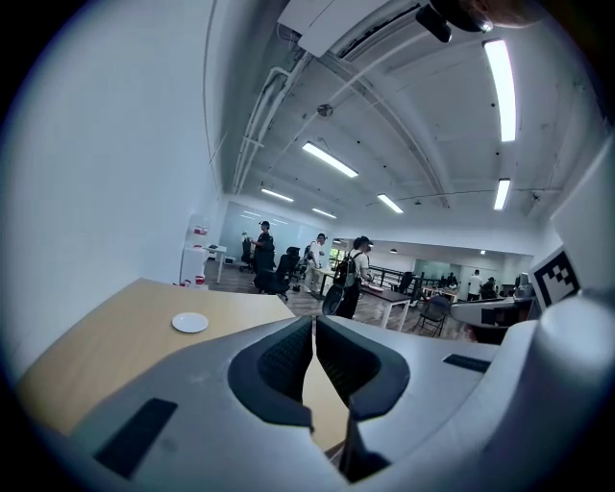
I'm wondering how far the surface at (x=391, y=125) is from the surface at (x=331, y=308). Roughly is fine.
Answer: 2.9 meters
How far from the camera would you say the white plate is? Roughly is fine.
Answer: 0.4 meters
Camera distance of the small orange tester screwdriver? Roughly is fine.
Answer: I can't tell, because I don't see any small orange tester screwdriver.
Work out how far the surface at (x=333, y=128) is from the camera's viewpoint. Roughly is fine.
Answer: 2.3 meters
